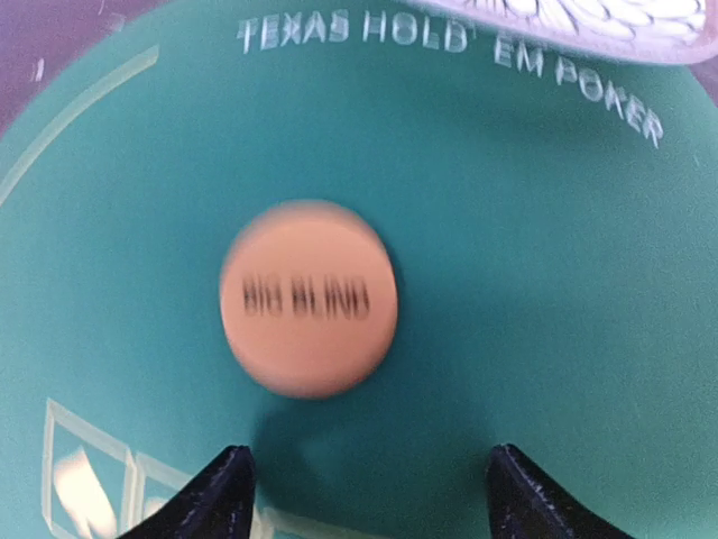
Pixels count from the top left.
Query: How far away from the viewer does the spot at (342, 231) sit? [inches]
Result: Roughly 4.2in from the viewpoint.
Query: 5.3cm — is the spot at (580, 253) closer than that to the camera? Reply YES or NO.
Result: NO
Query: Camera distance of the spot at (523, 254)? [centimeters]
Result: Maybe 10.4cm.
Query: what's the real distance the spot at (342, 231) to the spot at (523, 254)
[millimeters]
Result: Straight line: 53mm.
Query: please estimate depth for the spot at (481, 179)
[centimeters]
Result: The camera is 10.9cm from the spot at (481, 179).
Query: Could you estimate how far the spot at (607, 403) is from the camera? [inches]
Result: Depth: 3.7in.
